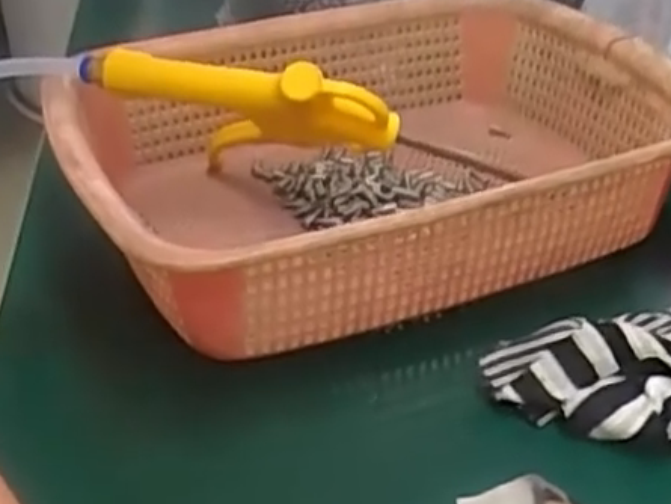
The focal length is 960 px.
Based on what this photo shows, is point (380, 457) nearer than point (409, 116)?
Yes

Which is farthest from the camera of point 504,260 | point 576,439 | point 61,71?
point 61,71

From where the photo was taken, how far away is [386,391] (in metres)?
0.430

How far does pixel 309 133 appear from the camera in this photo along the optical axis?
0.464m

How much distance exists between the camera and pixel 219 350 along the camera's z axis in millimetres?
400

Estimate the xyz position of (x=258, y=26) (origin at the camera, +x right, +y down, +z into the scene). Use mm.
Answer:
(-42, -125, 535)

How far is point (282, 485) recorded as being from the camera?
0.410 m

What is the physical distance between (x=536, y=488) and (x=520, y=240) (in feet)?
0.385

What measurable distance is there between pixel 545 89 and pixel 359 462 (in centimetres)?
26.7

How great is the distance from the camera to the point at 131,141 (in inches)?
20.80

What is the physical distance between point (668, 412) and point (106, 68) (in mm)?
298

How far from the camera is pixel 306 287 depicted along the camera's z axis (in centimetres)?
37.8

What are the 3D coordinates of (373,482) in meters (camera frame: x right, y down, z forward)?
(0.016, 0.096, 0.396)

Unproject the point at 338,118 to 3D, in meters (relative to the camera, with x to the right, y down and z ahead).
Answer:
(0.002, -0.062, 0.442)

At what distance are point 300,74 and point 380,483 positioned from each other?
180mm

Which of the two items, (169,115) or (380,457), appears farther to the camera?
(169,115)

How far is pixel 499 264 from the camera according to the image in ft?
1.366

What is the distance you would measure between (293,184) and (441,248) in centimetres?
15.1

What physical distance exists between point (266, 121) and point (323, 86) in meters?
0.051

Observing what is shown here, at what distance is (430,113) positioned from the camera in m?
0.591

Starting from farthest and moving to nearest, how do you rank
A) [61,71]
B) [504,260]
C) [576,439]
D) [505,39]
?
[505,39] → [61,71] → [504,260] → [576,439]

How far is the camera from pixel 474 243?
396mm

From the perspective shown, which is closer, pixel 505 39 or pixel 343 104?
pixel 343 104
